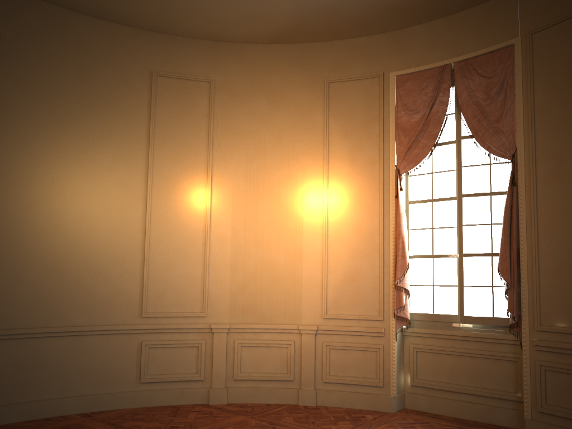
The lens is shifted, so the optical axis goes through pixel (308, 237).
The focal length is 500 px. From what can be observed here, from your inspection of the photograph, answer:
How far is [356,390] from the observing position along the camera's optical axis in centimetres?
548

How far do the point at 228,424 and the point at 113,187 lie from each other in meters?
2.80

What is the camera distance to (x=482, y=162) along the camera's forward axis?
16.8 ft

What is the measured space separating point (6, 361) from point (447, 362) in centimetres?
440

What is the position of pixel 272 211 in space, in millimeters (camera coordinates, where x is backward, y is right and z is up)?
(-5840, -424, 306)

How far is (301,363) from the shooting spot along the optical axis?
18.4 feet

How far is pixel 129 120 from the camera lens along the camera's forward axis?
18.3 feet

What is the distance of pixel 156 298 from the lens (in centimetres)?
555

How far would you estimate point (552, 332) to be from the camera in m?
4.36

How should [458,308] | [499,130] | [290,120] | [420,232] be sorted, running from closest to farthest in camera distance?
1. [499,130]
2. [458,308]
3. [420,232]
4. [290,120]

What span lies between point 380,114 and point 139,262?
3181 millimetres

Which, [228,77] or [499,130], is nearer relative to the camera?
[499,130]

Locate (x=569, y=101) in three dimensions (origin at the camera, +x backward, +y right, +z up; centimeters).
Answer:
(-436, 229, 119)

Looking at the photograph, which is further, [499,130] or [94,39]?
[94,39]

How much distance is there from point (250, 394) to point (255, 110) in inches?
131

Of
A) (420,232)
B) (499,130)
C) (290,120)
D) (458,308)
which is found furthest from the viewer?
(290,120)

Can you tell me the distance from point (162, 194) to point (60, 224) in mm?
1104

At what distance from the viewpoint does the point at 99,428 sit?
4.60 m

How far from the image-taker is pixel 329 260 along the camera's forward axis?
5.70m

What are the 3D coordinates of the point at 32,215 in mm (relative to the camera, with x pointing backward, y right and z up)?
(-4975, -2780, 216)

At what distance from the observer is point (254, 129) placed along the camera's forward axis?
19.5 feet

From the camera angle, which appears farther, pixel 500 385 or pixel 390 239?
pixel 390 239

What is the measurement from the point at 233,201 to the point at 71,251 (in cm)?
182
